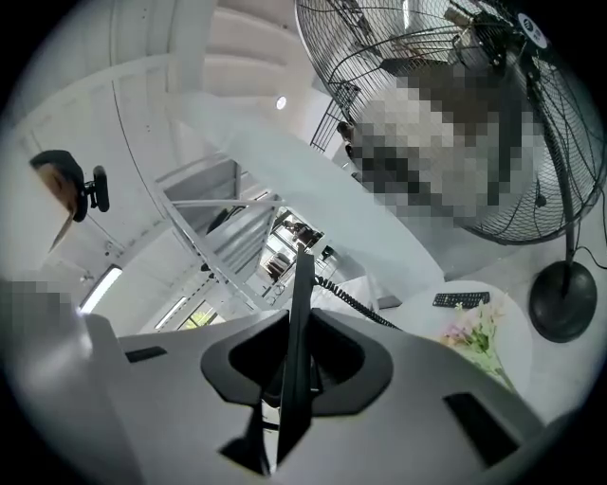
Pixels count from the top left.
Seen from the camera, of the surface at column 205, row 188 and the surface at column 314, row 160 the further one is the surface at column 205, row 188.
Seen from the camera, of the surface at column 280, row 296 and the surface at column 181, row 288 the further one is the surface at column 181, row 288.
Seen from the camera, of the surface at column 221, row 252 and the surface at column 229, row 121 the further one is the surface at column 221, row 252.
